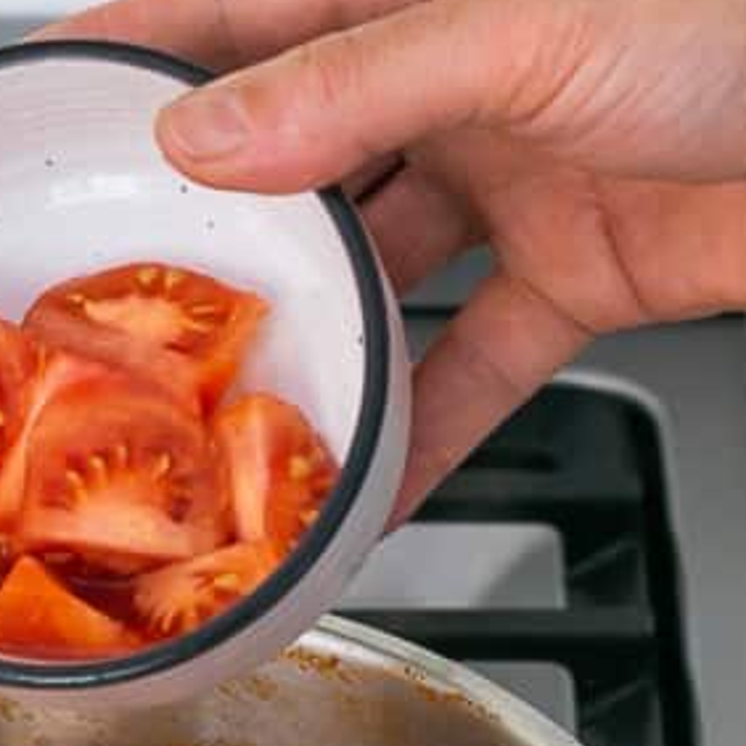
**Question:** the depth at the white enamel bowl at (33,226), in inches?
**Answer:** around 40.7 inches

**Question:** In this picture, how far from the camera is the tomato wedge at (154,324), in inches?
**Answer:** around 40.4 inches

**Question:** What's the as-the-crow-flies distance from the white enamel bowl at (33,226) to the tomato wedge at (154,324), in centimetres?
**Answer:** around 3.1 centimetres

